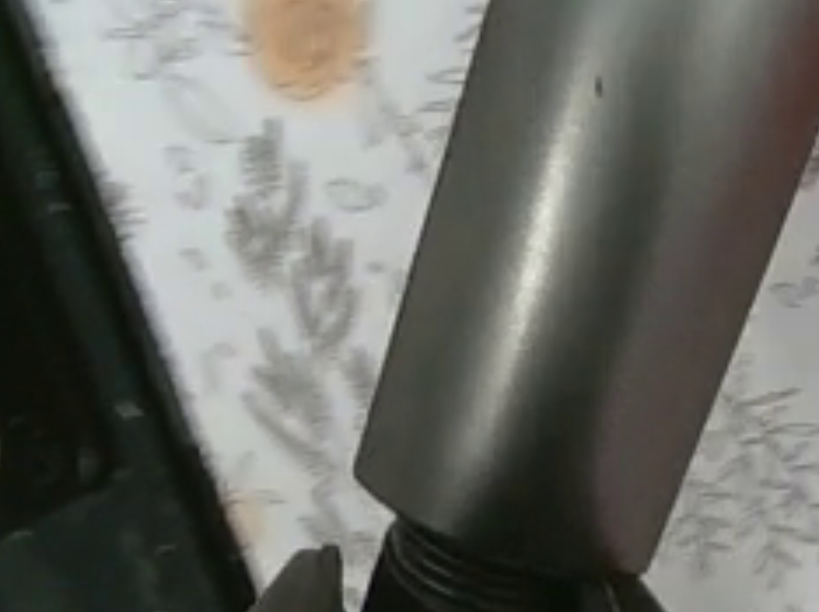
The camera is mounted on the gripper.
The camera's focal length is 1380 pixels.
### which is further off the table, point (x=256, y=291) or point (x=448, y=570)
It's point (x=448, y=570).

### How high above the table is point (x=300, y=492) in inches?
Its height is 0.0 inches.

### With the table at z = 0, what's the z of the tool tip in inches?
The drop is 4.2 inches.

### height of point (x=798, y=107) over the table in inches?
Its height is 4.6 inches.

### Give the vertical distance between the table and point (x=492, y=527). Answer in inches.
Its height is 5.0 inches.

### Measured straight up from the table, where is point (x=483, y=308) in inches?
It's 5.1 inches up.

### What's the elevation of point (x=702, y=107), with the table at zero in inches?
Its height is 4.9 inches.

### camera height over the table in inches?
It's 9.3 inches up.

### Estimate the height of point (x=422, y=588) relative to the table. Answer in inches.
Its height is 5.0 inches.

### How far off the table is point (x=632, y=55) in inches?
Its height is 5.1 inches.

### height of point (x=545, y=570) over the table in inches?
It's 4.9 inches up.

